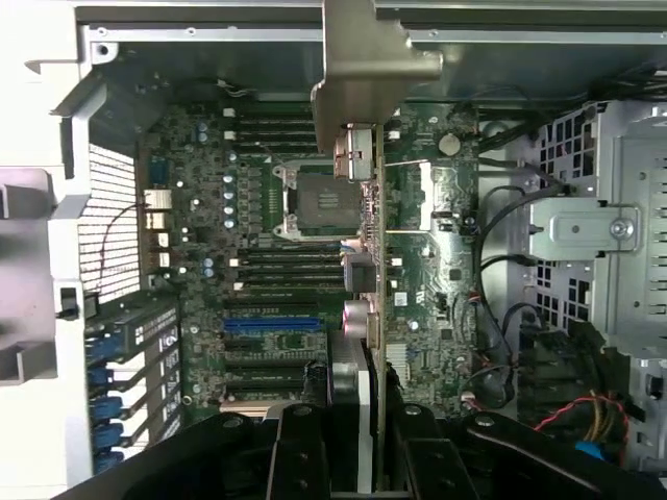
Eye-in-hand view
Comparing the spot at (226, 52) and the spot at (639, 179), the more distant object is the spot at (639, 179).
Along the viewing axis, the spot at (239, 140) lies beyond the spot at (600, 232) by 2.5 inches.
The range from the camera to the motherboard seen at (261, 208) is 15.0 inches.
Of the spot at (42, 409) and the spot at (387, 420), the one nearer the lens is the spot at (387, 420).
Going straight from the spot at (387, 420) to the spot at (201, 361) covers 12.6 inches.
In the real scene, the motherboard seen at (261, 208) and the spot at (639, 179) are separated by 12.2 inches, point to point.
